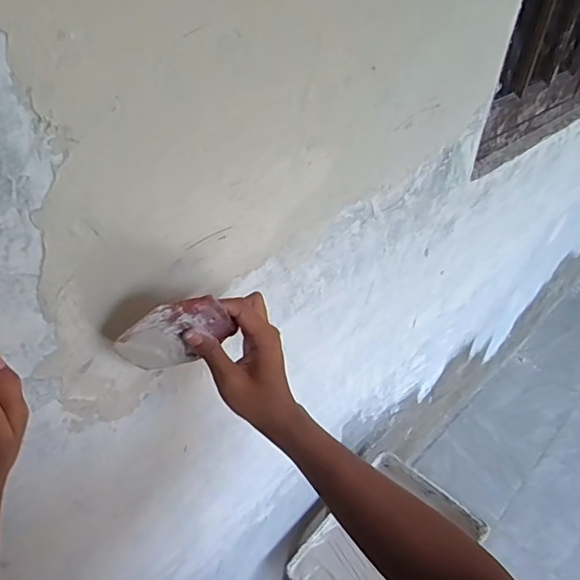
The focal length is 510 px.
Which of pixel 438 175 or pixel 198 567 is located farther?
pixel 198 567

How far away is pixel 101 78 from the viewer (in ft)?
1.085

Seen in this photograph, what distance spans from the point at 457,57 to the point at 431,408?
1115 mm

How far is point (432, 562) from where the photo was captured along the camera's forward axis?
1.440ft

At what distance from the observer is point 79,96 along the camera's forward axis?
1.068 ft

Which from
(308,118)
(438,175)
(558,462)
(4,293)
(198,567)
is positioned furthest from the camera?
(558,462)

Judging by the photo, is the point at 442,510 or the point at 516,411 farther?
the point at 516,411

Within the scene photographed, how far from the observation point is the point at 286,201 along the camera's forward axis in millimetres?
534

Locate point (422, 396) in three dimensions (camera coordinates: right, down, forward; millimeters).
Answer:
(357, 287, 1376)

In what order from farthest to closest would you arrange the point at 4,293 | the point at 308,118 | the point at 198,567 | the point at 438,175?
the point at 198,567, the point at 438,175, the point at 308,118, the point at 4,293

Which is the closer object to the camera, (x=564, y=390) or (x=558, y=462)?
(x=558, y=462)

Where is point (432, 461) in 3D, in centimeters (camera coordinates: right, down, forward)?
(47.9, 57.4, 171.7)

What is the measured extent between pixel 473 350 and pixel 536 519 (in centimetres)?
56.1

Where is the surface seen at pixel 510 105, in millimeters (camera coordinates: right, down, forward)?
(399, -334, 923)

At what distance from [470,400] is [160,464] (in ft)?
4.956

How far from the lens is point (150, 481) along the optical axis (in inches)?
24.30

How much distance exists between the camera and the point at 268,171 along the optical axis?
488 millimetres

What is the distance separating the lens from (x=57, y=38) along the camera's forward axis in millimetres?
300

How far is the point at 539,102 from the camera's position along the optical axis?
1.014 m

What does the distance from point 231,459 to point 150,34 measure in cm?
58.1

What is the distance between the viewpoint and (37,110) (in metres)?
0.311

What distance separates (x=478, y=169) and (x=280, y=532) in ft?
2.721

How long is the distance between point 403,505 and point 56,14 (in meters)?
0.454
